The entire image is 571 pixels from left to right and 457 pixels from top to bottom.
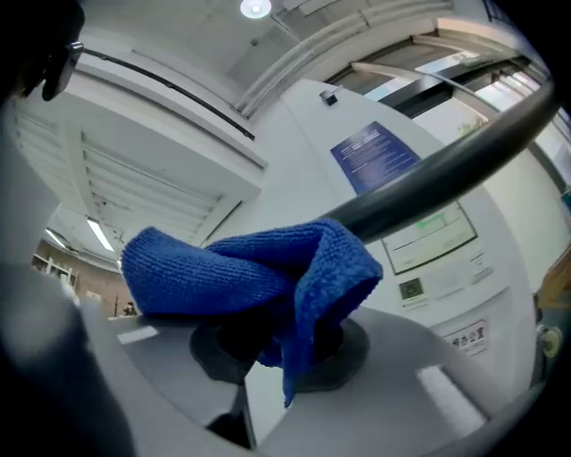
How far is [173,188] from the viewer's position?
1.192m

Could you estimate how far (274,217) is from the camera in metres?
0.860

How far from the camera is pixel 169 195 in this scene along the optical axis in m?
1.241

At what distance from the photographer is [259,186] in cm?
108.3

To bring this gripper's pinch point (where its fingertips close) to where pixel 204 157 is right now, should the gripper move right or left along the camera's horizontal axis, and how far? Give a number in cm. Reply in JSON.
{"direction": "left", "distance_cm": 54.2}

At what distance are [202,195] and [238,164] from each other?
0.709 meters

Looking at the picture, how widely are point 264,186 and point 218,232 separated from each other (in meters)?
0.929

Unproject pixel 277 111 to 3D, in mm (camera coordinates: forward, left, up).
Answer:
(1581, 119, 1653)

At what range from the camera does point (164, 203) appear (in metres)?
1.328

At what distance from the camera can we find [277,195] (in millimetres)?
904

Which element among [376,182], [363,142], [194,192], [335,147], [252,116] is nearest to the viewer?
[376,182]

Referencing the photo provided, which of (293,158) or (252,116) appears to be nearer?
(293,158)

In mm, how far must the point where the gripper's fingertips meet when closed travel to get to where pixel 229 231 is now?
1333

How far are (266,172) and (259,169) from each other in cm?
12.6

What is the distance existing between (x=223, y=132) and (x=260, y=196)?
603mm

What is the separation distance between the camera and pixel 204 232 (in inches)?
68.75

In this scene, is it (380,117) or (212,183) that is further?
(212,183)

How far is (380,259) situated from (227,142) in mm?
1256

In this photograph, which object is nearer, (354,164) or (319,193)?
(354,164)

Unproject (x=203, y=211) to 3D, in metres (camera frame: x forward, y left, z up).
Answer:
(1.593, 1.072, 0.191)

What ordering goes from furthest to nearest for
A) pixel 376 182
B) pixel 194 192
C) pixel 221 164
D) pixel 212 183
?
pixel 194 192, pixel 212 183, pixel 221 164, pixel 376 182

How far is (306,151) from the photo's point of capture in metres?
0.834

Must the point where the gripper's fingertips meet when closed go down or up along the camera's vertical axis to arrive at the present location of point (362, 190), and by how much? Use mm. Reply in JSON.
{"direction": "up", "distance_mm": 197}

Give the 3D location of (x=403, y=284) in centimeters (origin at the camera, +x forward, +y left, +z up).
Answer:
(30.5, -34.7, -17.0)

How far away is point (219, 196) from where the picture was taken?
4.755 ft

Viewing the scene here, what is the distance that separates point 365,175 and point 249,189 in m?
0.867

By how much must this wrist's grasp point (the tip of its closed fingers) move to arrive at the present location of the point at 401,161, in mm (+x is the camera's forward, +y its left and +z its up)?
(289, -448, 305)
